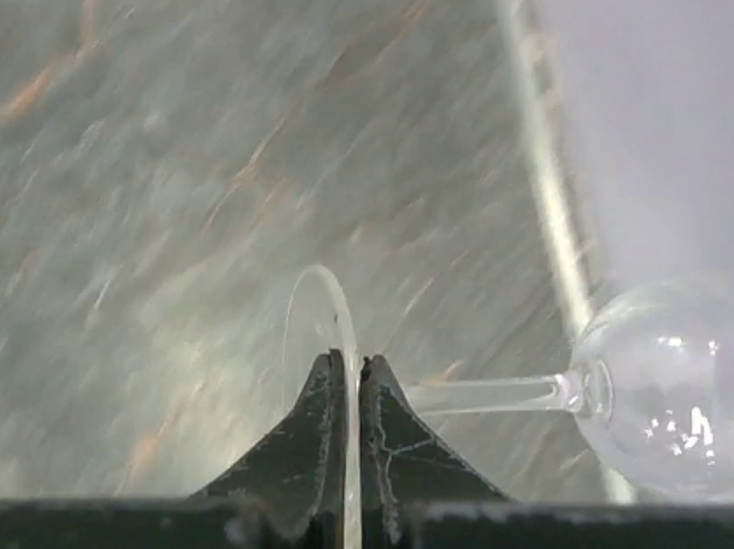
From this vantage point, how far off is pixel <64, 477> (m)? Approximately 0.331 m.
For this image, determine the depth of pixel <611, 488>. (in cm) 47.1 cm or so.
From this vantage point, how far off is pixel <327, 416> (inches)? That's 4.2 in.
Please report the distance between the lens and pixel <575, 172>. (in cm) 43.6 cm from the camera.
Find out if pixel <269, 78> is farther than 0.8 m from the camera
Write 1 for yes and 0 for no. 0
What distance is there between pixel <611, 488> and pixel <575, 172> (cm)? About 22.0 cm apart.
